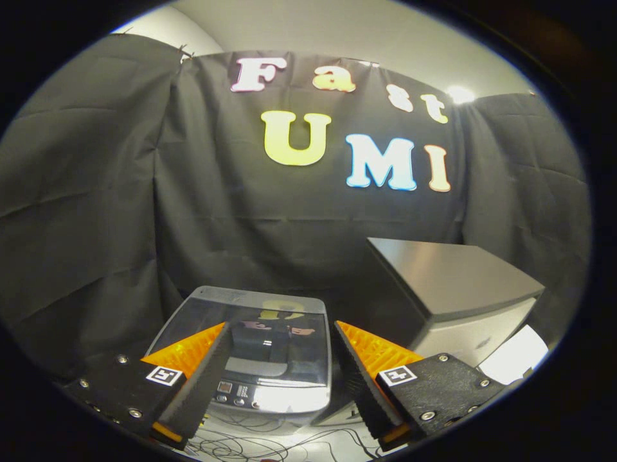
- checking depth order, the spot at pixel 373,250 or the spot at pixel 231,225 nearer the camera?
A: the spot at pixel 373,250 B: the spot at pixel 231,225
- A
- What's the depth of the spot at pixel 231,92 in this frame?
A: 724 mm B: 1458 mm
- A
- Give the depth of the spot at pixel 156,126 relative to the camera.
A: 159 mm B: 81 mm C: 606 mm D: 310 mm
- C
